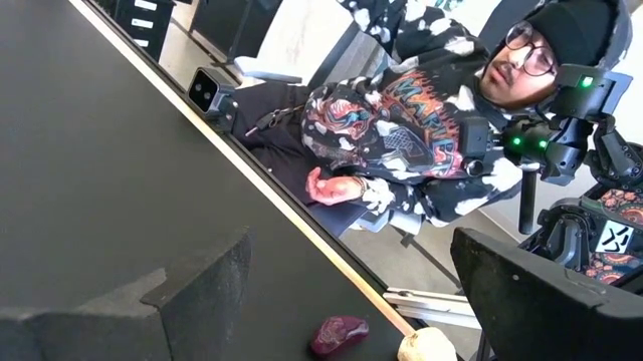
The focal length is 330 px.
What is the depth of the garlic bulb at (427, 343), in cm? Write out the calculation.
Actual size ≈ 4.1 cm
Opposite edges: (401, 343), (451, 343)
Size in the image = 451 - 401 = 50 px
Distance from the camera = focal length × actual size / size in the image = 330 × 4.1 / 50 = 27.1 cm
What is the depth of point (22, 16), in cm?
36.4
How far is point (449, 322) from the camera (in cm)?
29.6
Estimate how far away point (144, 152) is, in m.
0.308
